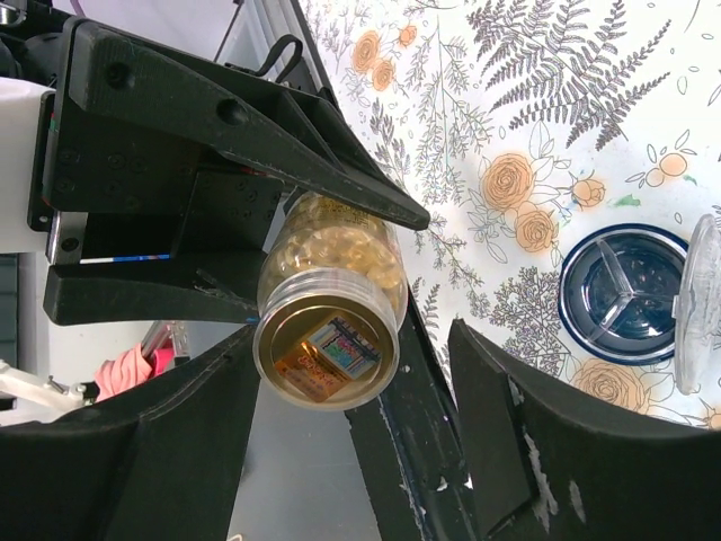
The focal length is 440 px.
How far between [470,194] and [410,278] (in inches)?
3.36

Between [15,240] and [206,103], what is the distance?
85 mm

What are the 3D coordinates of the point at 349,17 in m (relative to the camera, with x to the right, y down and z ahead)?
(-0.011, -0.262, 0.446)

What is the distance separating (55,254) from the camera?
6.24 inches

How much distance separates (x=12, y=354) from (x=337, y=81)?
1.413 meters

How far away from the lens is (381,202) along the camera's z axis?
159 millimetres

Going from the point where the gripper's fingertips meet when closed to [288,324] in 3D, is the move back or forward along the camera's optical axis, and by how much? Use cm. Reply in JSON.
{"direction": "back", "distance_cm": 3.3}

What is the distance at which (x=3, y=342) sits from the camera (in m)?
1.318

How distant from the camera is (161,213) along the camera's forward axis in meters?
0.175

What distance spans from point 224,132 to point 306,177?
30 mm

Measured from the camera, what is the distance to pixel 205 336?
2.334 ft

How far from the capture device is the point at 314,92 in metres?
0.485

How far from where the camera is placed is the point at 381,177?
17.9 cm

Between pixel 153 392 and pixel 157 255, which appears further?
pixel 157 255

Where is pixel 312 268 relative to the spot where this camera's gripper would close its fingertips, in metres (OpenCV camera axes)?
(-0.013, -0.021, -0.016)

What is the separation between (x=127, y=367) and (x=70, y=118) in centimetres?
90.9

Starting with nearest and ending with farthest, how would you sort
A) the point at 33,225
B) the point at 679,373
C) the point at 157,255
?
the point at 33,225, the point at 157,255, the point at 679,373

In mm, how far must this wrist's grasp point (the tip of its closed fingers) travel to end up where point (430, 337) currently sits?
211

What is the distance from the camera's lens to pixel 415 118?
1.219ft

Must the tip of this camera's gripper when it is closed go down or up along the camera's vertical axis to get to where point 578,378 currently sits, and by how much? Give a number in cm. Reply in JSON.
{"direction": "down", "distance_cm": 4.2}

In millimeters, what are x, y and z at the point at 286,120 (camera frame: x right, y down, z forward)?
(-30, -63, 180)

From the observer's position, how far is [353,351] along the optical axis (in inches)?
4.72

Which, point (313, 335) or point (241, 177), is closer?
point (313, 335)

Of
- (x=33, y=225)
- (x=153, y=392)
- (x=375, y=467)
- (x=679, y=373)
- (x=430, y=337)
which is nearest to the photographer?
(x=153, y=392)

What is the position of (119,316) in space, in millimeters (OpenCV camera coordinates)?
(-91, 15, 165)

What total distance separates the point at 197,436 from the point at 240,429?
0.107ft

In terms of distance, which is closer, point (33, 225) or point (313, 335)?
point (313, 335)
